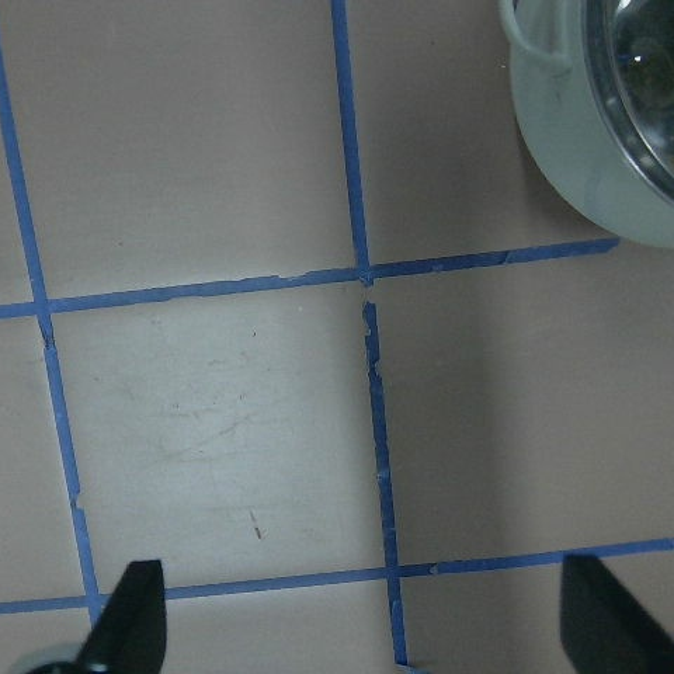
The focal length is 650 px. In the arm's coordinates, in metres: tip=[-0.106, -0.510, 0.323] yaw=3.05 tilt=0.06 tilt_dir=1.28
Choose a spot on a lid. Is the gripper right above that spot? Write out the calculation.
Lid: at (670, 62)
Where the gripper would land: (329, 343)
Error right in the image ≈ 0.213 m
Error up in the image ≈ 0.184 m
Image right, in the arm's axes = (cos(yaw), sin(yaw)) = (cos(3.05), sin(3.05)) = (-0.996, 0.091)
Image up, in the arm's axes = (-sin(yaw), cos(yaw)) = (-0.091, -0.996)
Move = error right * image right + error up * image up = 0.213 * (-0.996, 0.091) + 0.184 * (-0.091, -0.996) = (-0.229, -0.164) m
New position = tip + move = (-0.106, -0.510) + (-0.229, -0.164) = (-0.335, -0.674) m
Length of the move = sqrt((-0.229)^2 + (-0.164)^2) = 0.282 m
Lined up (within 0.02 m)? 0.282 >= 0.02, so no
